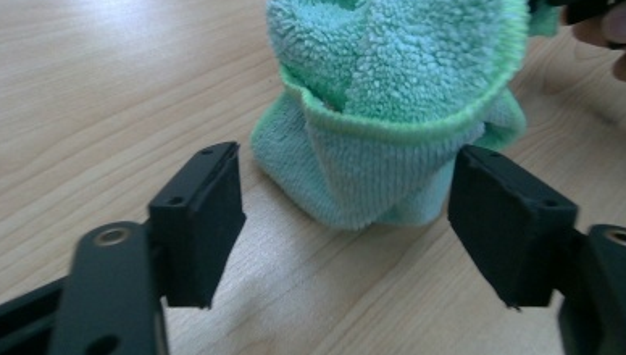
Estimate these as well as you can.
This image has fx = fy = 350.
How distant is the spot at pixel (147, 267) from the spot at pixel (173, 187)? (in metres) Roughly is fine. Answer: Roughly 0.02 metres in a straight line.
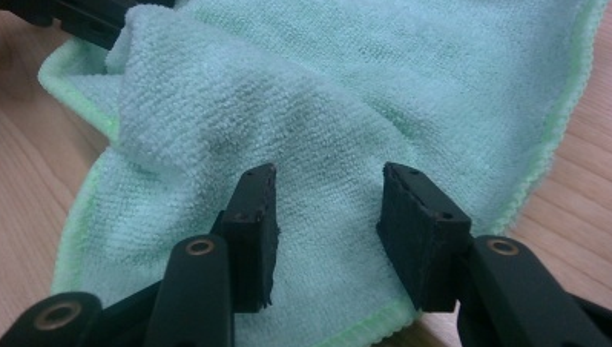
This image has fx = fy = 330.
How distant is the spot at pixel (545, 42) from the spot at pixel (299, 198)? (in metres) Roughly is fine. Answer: Roughly 0.11 metres in a straight line.
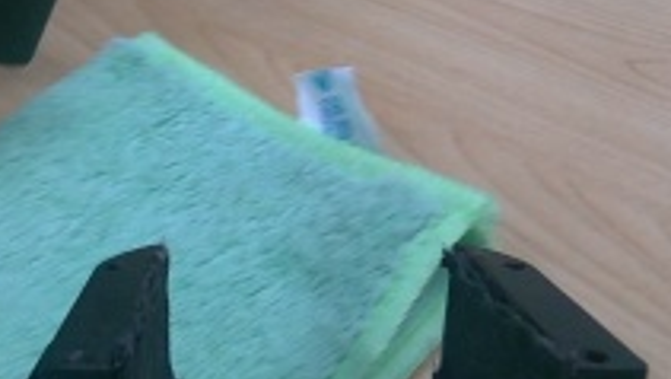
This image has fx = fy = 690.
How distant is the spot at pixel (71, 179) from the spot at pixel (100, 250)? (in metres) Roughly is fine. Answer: Roughly 0.03 metres in a straight line.
